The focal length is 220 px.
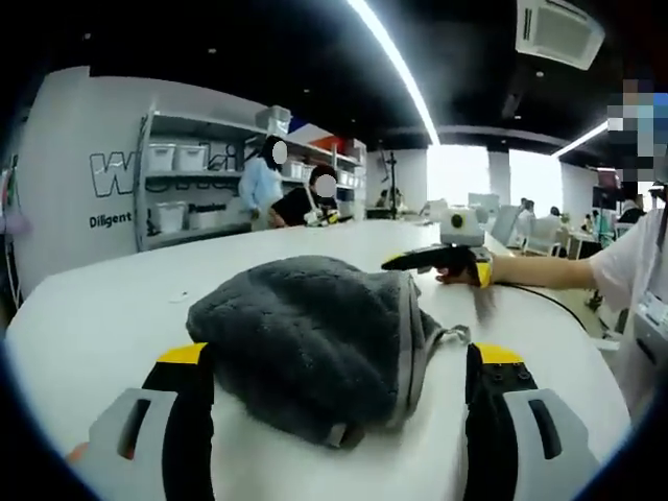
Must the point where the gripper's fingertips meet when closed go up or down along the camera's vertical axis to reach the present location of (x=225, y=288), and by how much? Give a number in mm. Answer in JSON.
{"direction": "up", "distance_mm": 24}

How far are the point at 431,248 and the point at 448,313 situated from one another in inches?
5.02

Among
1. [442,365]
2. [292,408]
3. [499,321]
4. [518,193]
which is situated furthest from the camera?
[518,193]

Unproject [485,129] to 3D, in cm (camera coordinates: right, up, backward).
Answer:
(357.1, 293.0, -388.2)

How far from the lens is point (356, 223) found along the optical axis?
1484 millimetres

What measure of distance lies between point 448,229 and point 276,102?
3941 mm

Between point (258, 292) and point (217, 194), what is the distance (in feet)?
9.617

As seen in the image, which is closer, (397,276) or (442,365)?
(397,276)

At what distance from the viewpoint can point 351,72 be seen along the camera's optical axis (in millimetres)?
2444

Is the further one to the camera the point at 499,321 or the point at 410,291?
the point at 499,321

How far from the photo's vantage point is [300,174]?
3102 mm

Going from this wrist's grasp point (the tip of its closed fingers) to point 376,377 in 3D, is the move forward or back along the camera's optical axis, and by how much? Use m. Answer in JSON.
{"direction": "back", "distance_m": 0.032}

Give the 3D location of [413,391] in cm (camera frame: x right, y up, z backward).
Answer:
(3.8, -7.1, -9.1)

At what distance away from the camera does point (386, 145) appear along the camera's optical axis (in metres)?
5.726

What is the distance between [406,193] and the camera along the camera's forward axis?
230.32 inches

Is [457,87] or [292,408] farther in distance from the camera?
[457,87]

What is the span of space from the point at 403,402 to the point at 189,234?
2.180m

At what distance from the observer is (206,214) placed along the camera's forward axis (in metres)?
1.950

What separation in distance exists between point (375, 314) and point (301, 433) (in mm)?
83

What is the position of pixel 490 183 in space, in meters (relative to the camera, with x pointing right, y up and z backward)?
(3.994, 1.785, -4.642)

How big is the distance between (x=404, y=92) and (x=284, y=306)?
13.482 ft

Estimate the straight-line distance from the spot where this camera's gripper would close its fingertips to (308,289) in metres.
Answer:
0.032

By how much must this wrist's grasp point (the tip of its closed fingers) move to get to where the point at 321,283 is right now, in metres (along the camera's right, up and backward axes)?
(-0.007, 0.031, -0.008)

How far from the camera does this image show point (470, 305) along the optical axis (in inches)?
10.73

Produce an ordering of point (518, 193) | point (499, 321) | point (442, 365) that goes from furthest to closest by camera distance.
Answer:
1. point (518, 193)
2. point (499, 321)
3. point (442, 365)

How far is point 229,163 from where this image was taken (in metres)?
2.593

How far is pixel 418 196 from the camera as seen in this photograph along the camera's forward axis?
570.2 cm
